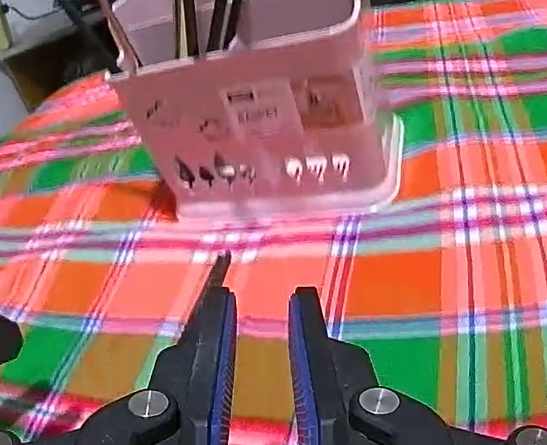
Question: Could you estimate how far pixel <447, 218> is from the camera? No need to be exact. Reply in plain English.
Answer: That's 26 centimeters.

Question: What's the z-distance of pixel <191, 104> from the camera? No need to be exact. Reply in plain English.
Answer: 27 centimeters, roughly.

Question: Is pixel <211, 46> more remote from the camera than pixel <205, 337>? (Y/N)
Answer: Y

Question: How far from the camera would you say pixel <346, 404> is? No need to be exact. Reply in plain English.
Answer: It's about 8 centimeters away.

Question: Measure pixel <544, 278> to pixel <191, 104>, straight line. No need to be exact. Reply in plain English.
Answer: It's about 20 centimeters.

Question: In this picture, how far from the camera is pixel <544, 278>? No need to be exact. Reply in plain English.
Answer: 21 centimeters from the camera.

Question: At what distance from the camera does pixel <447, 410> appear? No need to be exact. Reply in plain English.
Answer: It's about 18 centimeters away.

